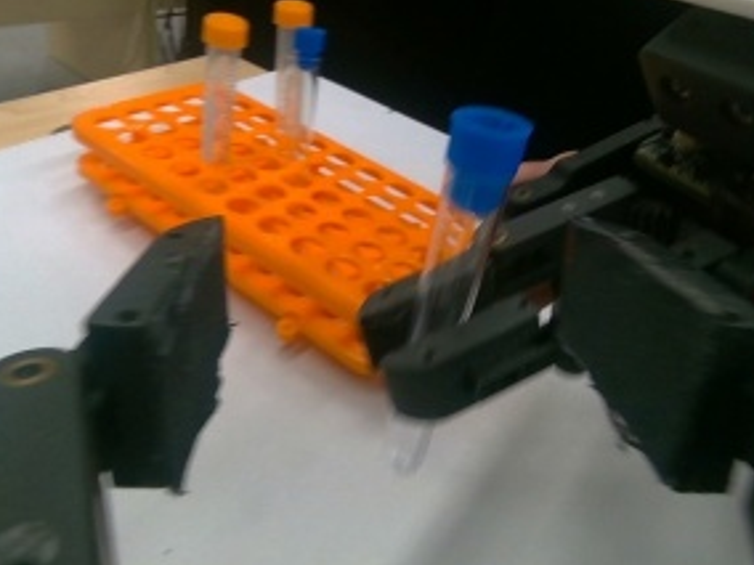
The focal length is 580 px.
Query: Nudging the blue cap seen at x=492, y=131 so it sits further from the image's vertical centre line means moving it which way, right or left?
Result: right
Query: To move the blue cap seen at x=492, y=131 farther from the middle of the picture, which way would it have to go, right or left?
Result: right
